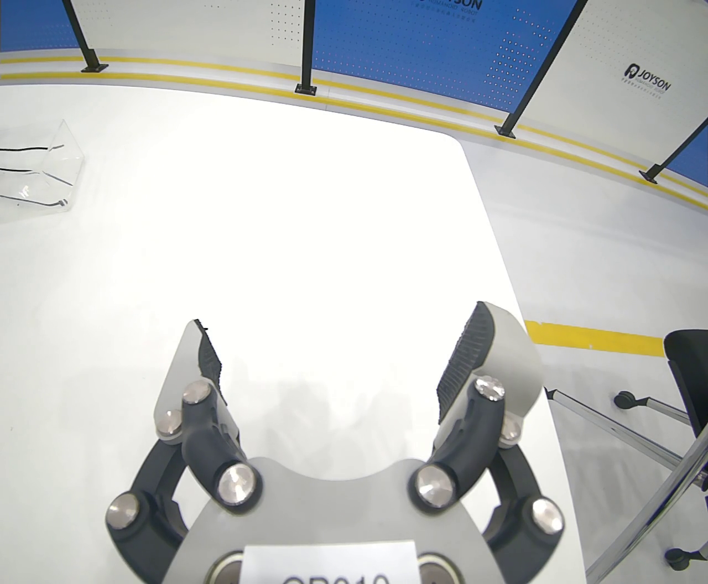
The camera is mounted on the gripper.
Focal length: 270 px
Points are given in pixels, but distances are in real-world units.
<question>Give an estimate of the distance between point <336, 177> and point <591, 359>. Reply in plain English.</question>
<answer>Approximately 1309 millimetres.</answer>
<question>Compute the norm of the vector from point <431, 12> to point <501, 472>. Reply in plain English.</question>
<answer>My estimate is 1956 millimetres.</answer>
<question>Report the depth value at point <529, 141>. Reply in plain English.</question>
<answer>Looks like 1828 millimetres.</answer>
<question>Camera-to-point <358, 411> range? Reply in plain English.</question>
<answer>Roughly 184 millimetres from the viewpoint.</answer>
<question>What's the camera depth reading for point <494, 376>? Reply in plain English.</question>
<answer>Approximately 78 millimetres.</answer>
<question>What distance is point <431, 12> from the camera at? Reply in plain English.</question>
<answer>Roughly 1282 millimetres from the viewpoint.</answer>
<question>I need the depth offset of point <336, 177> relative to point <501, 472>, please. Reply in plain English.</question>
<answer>249 millimetres, approximately.</answer>
